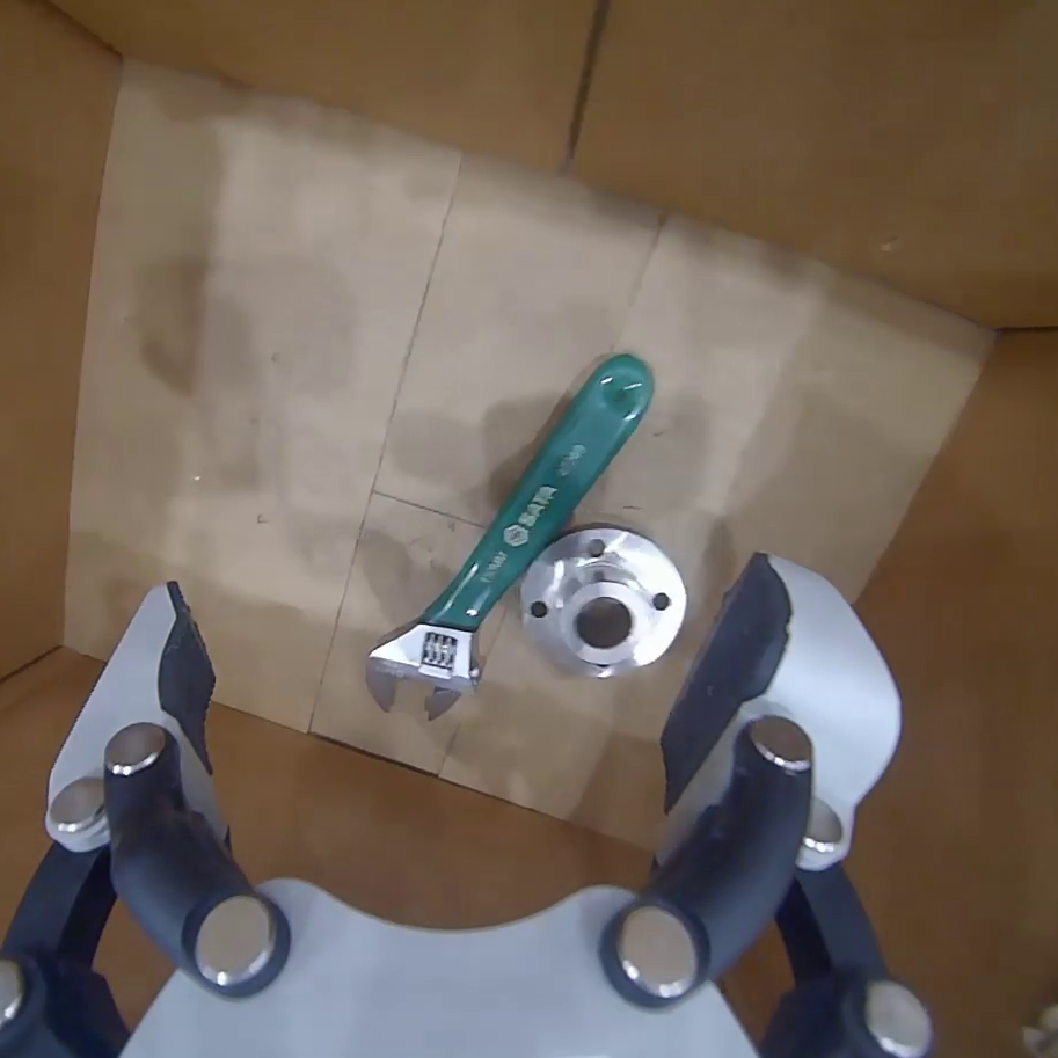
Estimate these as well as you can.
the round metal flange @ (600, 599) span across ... 5.4 centimeters
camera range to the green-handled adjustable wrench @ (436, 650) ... 20.9 centimeters
